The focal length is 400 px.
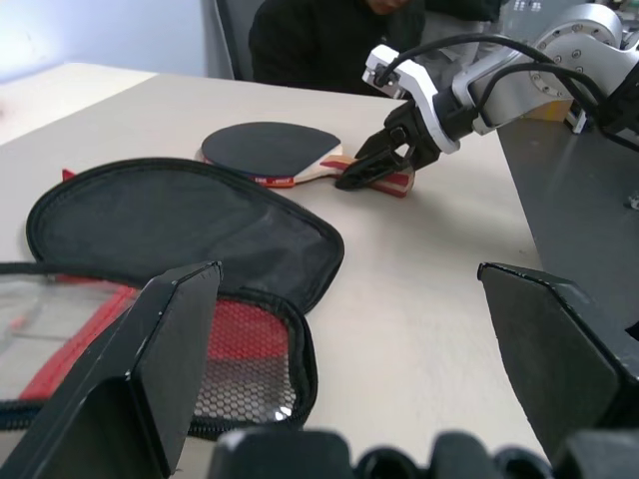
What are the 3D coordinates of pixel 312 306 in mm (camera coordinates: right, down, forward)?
(-5, 45, 274)

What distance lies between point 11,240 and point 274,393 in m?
0.264

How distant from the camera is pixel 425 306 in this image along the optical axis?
28.5cm

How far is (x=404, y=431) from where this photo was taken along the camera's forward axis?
211 mm

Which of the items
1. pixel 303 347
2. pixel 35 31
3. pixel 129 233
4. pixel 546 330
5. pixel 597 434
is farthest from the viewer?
pixel 35 31

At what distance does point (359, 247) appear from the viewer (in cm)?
33.6

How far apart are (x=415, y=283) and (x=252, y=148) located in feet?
0.862

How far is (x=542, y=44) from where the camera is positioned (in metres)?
0.292

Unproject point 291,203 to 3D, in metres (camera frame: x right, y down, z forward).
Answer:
(-0.027, -0.037, 0.378)

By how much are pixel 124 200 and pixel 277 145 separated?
0.185 meters

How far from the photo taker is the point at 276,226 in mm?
353

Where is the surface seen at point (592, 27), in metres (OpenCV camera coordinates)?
(0.192, -0.151, 0.272)

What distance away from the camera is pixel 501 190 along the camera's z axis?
0.423 meters

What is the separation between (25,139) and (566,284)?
0.587 m

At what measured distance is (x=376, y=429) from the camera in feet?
0.692

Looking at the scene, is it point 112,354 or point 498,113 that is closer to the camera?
point 112,354

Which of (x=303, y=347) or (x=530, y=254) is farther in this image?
(x=530, y=254)

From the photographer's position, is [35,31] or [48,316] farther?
[35,31]

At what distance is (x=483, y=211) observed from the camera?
389mm

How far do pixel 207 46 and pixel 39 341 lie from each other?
108.5cm

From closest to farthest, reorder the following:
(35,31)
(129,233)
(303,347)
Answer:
(303,347) → (129,233) → (35,31)

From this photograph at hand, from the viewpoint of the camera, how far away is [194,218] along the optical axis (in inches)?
13.84

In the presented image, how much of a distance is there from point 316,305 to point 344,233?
9.4cm
